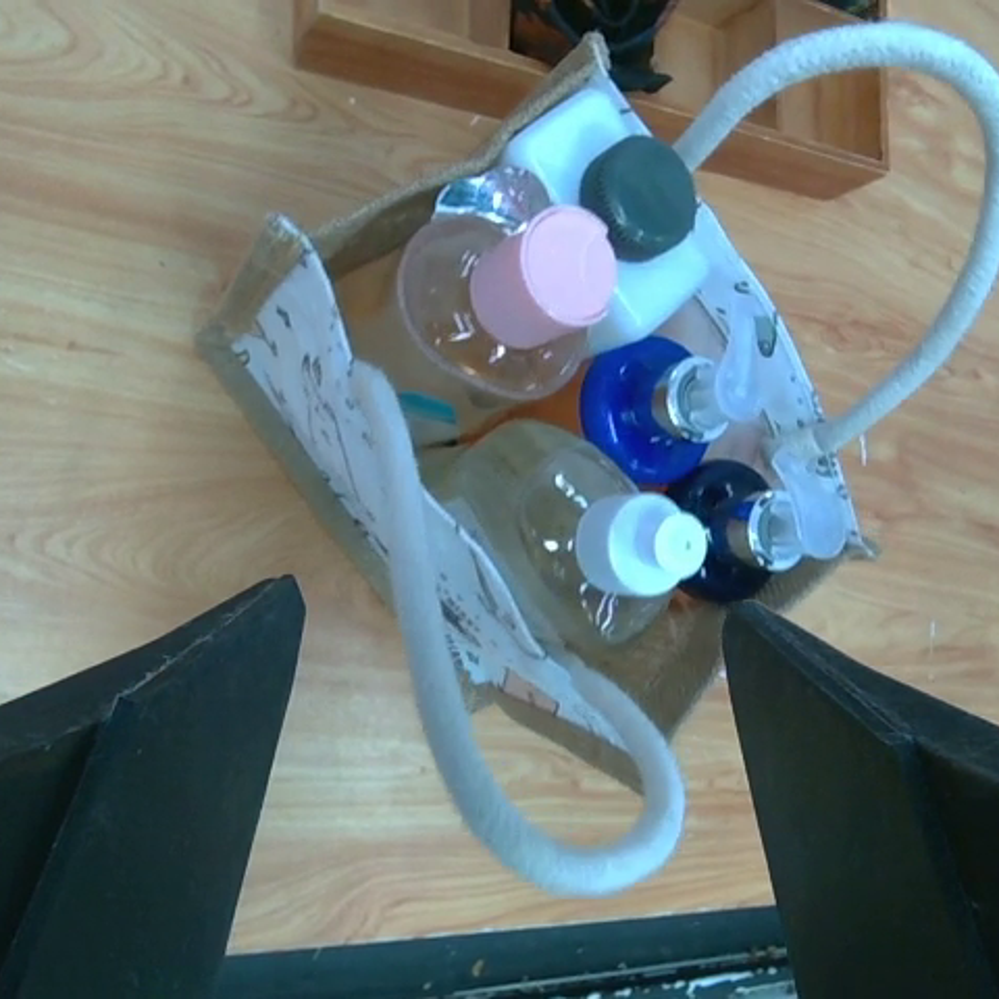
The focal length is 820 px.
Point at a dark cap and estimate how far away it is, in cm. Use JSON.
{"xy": [637, 188], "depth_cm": 24.1}
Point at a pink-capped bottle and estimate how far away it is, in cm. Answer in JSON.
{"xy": [494, 306], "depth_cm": 21.4}
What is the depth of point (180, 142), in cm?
35.1
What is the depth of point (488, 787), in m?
0.161
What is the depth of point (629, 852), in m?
0.177
